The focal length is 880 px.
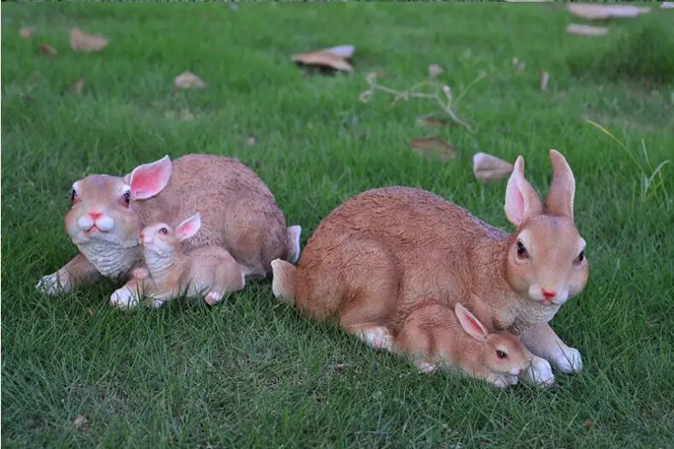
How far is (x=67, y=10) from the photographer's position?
7.69 metres

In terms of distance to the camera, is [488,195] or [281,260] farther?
[488,195]

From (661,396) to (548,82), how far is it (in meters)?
3.78

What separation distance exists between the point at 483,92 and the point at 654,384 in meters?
3.46

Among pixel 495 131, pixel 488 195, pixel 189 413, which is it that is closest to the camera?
pixel 189 413

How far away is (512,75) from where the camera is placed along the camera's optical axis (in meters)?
6.50

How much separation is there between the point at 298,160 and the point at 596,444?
8.23ft

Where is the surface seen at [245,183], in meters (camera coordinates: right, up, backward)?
(-0.39, 0.17, -3.73)

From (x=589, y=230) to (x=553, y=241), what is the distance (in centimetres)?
146

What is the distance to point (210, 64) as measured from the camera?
251 inches

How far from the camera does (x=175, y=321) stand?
337cm

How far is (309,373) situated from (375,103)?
3.06m

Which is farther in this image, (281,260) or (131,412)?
(281,260)

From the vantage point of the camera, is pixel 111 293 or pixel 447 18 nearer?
pixel 111 293

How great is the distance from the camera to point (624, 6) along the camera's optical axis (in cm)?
825

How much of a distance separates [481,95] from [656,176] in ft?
5.80

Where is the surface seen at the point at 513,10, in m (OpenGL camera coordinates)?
(1.74, 2.11, -8.66)

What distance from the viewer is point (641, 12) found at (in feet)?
26.3

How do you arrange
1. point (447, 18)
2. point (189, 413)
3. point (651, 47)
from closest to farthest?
point (189, 413)
point (651, 47)
point (447, 18)

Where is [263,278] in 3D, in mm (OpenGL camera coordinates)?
(-312, -229, -3732)

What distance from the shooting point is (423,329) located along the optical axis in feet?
10.2

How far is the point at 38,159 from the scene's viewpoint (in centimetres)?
472

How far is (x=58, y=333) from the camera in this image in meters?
3.21
